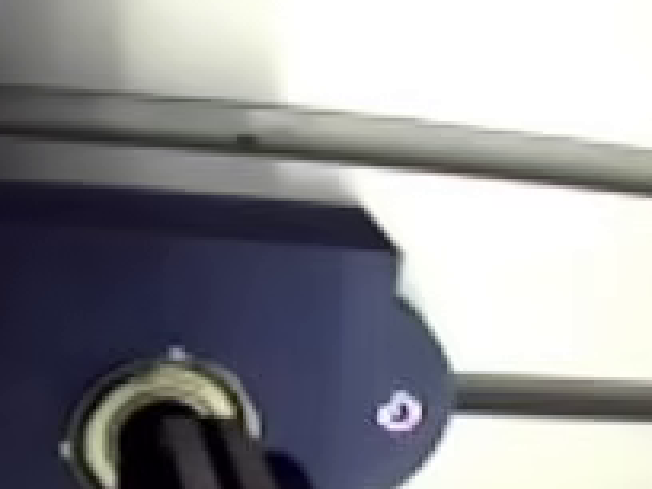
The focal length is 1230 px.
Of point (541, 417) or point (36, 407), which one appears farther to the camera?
point (541, 417)

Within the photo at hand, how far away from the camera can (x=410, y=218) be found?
23.4 centimetres

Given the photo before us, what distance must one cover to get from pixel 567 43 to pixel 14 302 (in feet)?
0.37

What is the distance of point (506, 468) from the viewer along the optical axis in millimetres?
260

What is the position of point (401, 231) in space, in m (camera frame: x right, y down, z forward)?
(0.014, -0.002, 0.234)

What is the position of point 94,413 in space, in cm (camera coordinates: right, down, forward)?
(-3.9, 2.9, 20.4)

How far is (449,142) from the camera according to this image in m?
0.24

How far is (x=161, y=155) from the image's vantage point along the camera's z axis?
0.22m

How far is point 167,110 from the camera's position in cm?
21.9

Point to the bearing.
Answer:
(103, 420)

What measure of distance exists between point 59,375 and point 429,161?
0.08 m

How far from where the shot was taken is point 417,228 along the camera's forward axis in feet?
0.77

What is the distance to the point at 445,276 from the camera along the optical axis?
0.24m

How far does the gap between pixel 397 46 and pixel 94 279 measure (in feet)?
0.23

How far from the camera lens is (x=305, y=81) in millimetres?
219

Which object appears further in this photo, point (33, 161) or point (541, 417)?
point (541, 417)

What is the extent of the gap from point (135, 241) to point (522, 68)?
8.1 centimetres
